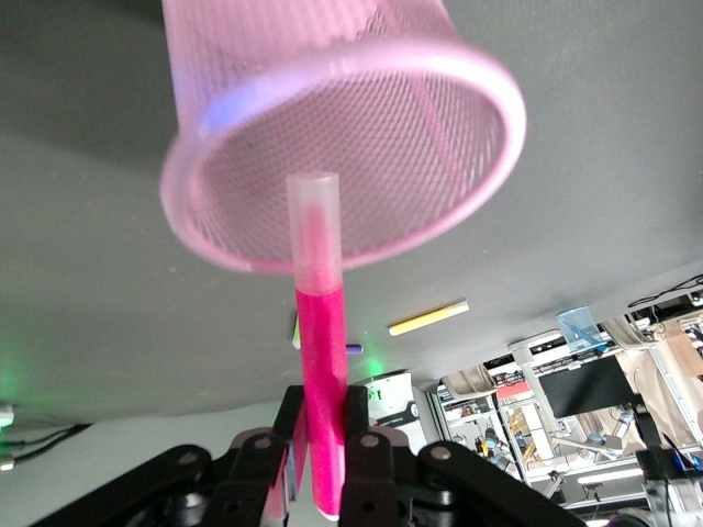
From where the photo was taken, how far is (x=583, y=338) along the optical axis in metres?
1.020

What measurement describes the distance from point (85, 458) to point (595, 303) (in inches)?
44.43

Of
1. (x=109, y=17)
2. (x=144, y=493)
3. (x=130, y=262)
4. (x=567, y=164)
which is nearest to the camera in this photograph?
(x=144, y=493)

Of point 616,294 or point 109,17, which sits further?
point 616,294

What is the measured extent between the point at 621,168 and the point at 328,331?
33.9 cm

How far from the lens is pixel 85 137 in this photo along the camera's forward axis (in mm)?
186

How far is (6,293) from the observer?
0.286 meters

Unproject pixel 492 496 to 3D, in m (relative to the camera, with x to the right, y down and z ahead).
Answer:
(0.030, 0.050, 0.093)

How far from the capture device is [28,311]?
1.040 ft

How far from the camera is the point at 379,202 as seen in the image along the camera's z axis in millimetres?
163

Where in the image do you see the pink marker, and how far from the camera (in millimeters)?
[320, 387], 145 millimeters

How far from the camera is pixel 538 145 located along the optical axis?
11.48 inches

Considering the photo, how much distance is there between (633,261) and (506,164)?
2.289ft

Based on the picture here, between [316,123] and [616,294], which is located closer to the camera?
[316,123]

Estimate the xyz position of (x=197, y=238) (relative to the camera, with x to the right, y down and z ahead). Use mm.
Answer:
(-54, -10, 145)

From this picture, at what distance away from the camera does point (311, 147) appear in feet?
0.545

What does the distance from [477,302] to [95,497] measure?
0.632m

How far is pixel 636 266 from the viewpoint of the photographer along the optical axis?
2.460 feet
